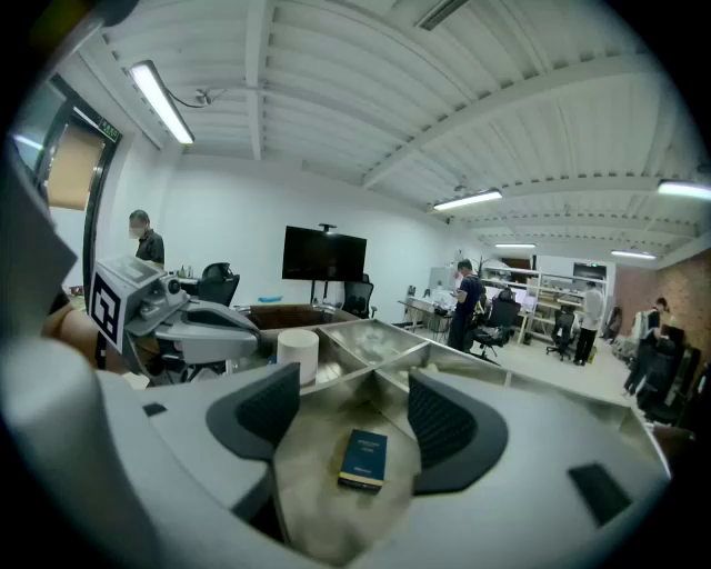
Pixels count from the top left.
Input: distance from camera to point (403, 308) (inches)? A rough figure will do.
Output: 134 in
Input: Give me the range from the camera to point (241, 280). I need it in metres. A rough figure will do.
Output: 2.23 m
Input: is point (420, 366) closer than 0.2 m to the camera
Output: no
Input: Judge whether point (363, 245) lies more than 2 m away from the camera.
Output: yes
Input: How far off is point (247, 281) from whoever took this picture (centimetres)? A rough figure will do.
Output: 226 cm
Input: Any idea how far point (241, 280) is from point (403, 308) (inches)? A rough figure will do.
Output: 118 in
